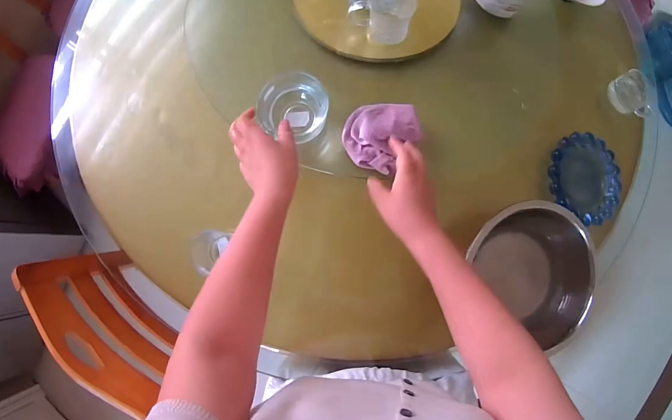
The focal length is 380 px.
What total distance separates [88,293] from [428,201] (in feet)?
2.299

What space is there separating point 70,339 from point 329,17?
2.497 ft

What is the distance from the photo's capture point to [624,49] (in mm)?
649

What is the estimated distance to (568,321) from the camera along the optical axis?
515 millimetres

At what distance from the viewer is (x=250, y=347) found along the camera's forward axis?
1.153 feet

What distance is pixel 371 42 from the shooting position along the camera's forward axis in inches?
25.42

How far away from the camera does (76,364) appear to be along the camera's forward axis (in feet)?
1.612

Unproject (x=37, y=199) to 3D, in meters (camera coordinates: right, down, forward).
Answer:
(-1.119, -0.048, 1.077)

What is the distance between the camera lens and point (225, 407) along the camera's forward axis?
11.18 inches

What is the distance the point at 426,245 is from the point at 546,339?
31.6 cm

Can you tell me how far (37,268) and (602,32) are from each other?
140.6 cm

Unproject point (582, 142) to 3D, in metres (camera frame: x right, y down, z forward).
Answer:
(0.459, -0.128, 0.583)

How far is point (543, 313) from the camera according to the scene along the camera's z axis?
52.6 cm

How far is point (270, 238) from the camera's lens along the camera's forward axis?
1.359 ft

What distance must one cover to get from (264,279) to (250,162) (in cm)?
15.5

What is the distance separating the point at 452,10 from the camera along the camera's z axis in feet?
2.075

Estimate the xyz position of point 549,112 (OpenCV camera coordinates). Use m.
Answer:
(0.426, -0.199, 0.646)
